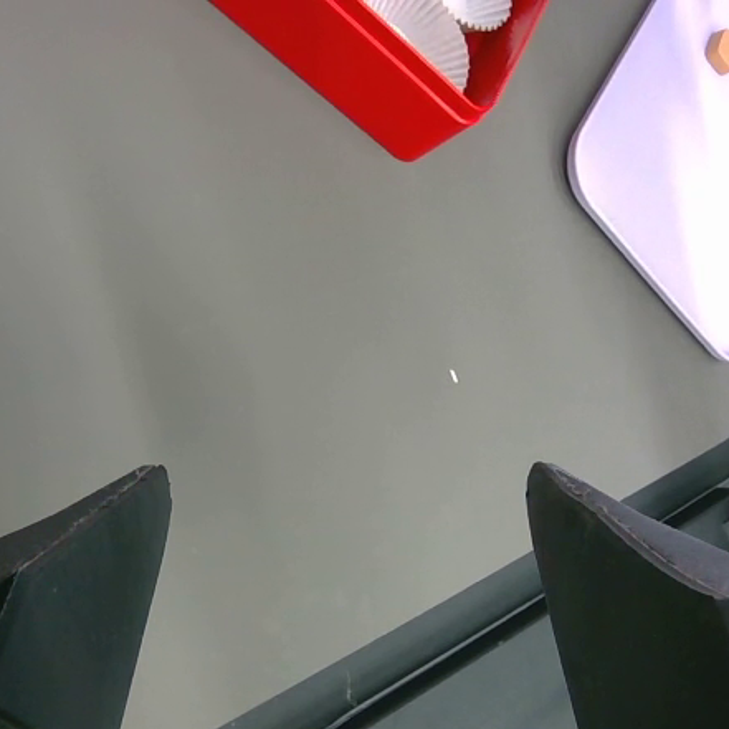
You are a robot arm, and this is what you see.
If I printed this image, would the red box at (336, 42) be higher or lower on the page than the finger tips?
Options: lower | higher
higher

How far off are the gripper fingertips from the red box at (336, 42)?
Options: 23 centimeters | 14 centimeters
23 centimeters

